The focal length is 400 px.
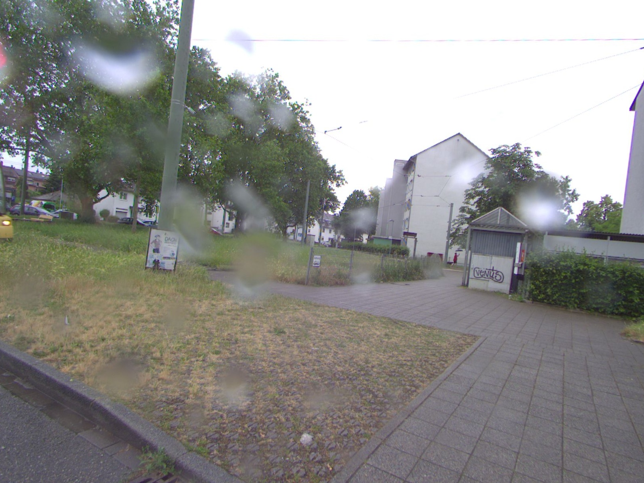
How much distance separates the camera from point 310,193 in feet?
141

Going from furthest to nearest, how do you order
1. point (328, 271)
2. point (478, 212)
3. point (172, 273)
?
1. point (478, 212)
2. point (328, 271)
3. point (172, 273)

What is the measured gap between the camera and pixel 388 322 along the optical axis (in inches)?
297

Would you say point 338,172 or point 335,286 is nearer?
point 335,286

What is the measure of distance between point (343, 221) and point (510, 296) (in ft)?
198

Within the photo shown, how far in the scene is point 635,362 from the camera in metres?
6.15

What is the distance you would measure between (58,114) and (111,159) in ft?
29.8

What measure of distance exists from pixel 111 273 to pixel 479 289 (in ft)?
42.3

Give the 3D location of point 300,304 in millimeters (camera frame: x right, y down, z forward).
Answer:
(-446, 1282, 8417)

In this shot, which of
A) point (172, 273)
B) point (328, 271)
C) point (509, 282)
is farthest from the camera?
point (509, 282)

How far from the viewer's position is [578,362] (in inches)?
229

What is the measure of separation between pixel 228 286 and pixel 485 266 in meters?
10.4

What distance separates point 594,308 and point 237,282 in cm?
1040

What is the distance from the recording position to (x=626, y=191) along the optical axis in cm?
2317

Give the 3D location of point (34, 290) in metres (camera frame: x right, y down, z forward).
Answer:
(-4.61, 0.75, 6.56)

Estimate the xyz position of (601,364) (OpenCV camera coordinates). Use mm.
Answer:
(4283, 1812, 5864)

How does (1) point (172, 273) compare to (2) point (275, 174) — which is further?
(2) point (275, 174)

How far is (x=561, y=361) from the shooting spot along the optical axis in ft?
19.0

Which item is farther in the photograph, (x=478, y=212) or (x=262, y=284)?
(x=478, y=212)

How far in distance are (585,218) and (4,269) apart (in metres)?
81.0

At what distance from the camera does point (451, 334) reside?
699 centimetres

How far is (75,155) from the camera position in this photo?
27.2 meters

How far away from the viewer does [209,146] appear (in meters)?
28.7
